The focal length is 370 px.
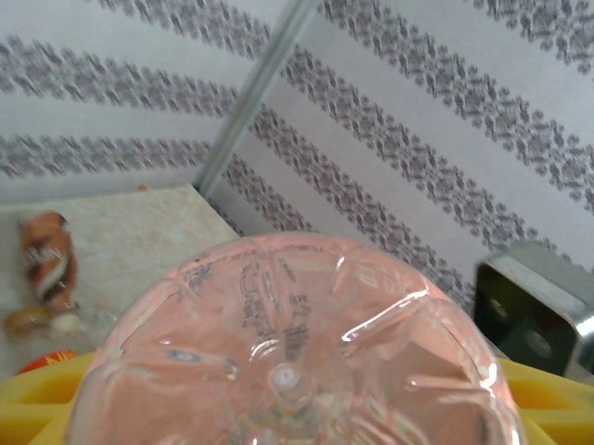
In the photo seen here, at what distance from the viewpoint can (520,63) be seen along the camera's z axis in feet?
1.767

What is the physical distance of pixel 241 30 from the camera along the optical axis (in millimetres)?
638

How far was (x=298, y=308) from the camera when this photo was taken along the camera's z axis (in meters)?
0.071

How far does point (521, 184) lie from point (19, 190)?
770mm

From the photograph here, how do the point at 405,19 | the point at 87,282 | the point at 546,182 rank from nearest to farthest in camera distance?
the point at 87,282 < the point at 546,182 < the point at 405,19

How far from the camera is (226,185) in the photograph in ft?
2.829

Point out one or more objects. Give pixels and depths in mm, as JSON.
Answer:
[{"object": "pink bottle", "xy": [297, 343], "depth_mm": 67}]

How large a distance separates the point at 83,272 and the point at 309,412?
54.1cm

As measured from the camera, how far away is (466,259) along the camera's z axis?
2.060 feet

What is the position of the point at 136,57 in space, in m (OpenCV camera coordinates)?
(-0.226, -0.248, 0.532)

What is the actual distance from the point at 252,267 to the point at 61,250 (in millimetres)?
464

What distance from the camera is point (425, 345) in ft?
0.210

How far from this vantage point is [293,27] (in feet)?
2.271

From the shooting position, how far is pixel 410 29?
23.77 inches

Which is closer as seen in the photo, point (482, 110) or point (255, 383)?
point (255, 383)

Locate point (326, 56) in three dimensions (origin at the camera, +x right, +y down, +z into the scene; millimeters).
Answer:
(67, -319, 684)

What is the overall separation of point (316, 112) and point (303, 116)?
3.1cm

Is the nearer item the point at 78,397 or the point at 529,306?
the point at 78,397
